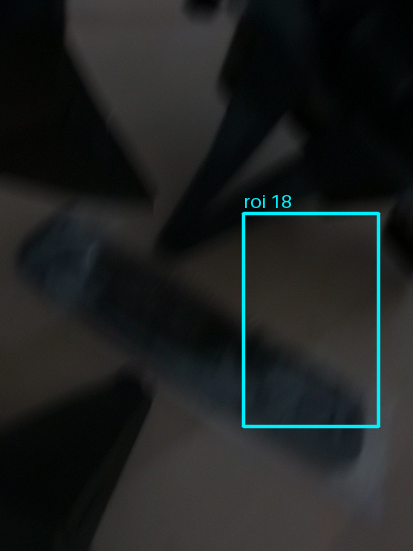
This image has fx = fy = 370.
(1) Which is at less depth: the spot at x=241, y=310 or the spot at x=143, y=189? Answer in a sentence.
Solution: It looks like the spot at x=143, y=189 is nearer.
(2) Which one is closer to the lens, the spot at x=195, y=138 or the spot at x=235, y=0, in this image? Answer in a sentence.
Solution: The spot at x=235, y=0 is nearer the lens.
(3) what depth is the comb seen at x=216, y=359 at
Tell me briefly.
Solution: Depth: 11.6 centimetres.
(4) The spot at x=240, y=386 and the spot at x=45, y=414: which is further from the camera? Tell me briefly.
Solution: Probably the spot at x=240, y=386.
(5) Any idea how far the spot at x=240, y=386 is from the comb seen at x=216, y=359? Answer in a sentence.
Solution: They're about 1.1 centimetres apart.
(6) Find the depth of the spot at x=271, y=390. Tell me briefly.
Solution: Roughly 11.8 centimetres from the viewpoint.
